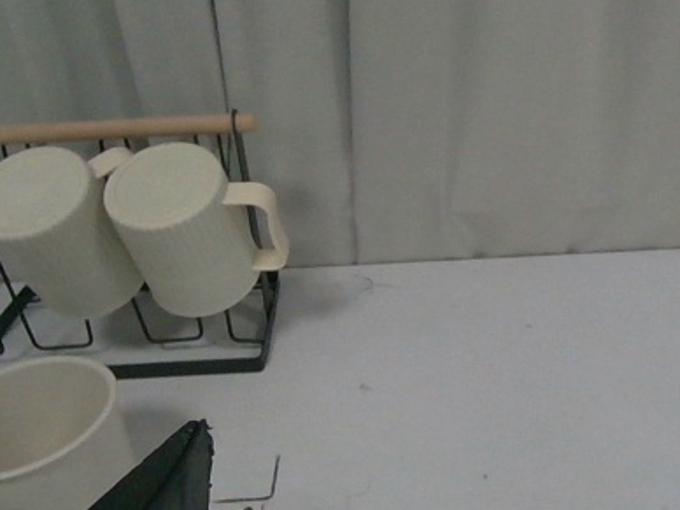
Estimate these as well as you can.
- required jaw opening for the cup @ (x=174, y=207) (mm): 94
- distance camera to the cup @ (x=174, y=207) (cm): 42.2
